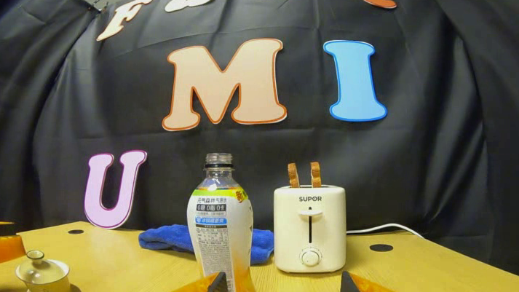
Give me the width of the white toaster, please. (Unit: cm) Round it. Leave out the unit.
13

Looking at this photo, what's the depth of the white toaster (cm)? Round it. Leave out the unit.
39

